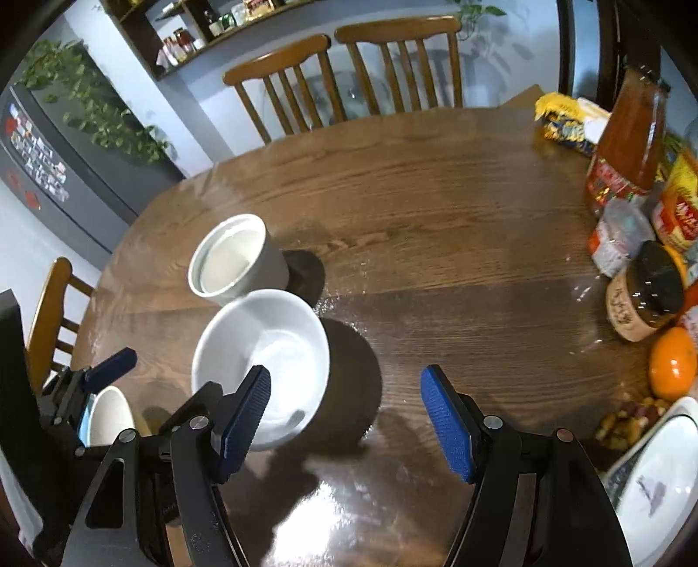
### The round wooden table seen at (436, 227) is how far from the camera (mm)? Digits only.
237

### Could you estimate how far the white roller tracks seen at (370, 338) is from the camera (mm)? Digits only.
no white roller tracks visible

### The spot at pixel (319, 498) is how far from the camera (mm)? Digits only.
160

